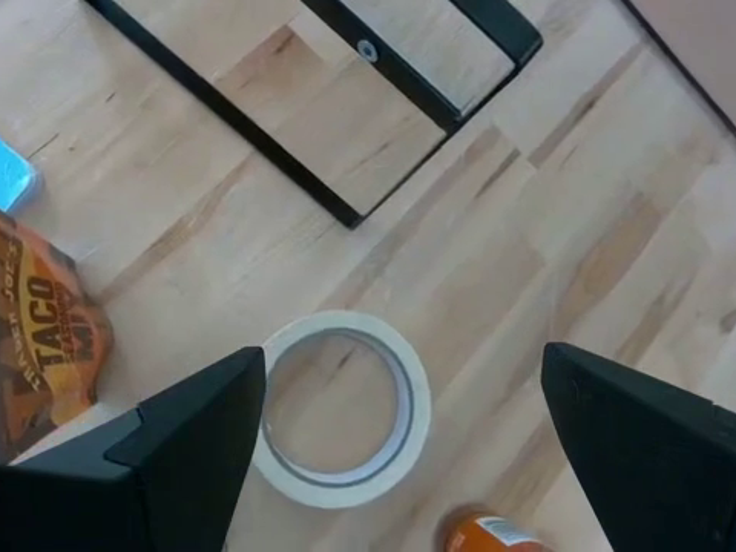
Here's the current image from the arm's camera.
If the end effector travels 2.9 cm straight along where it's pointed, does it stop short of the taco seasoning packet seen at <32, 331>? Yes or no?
Yes
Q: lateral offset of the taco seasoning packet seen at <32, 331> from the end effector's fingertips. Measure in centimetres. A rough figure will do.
Left by 12 cm
